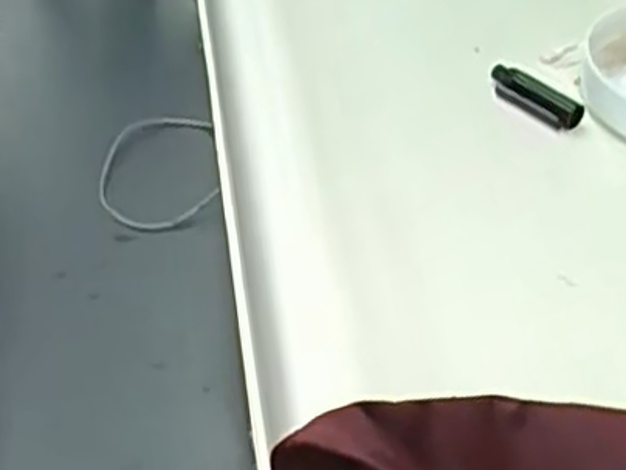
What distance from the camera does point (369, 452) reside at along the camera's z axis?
0.213m

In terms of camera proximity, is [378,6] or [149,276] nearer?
[378,6]

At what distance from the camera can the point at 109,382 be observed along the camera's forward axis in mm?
1423

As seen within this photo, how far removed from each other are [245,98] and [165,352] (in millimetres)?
796

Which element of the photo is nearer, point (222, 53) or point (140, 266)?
point (222, 53)

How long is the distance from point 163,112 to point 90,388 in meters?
0.508

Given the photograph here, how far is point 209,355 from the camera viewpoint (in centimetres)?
126.3

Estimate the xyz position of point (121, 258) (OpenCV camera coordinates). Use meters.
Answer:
(-0.296, 0.037, 1.537)

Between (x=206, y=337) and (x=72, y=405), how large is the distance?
303mm

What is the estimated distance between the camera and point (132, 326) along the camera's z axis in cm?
140.4

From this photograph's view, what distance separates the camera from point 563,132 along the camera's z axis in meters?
0.426

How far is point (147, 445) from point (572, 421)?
1160 mm

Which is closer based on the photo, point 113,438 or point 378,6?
point 378,6

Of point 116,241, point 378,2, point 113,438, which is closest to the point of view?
point 378,2

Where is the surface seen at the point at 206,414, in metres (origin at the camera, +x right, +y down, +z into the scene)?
(-0.139, 0.236, 1.274)

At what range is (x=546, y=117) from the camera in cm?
42.7

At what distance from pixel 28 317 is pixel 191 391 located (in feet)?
1.107

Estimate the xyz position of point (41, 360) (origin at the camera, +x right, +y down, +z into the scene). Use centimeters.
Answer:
(-40.4, 18.8, 147.0)

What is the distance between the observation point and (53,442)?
1.434m

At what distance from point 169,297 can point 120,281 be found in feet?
0.393

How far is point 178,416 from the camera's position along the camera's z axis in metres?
1.313

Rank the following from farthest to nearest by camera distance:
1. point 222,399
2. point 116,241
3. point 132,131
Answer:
point 132,131 > point 116,241 > point 222,399

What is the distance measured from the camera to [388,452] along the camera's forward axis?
213 millimetres
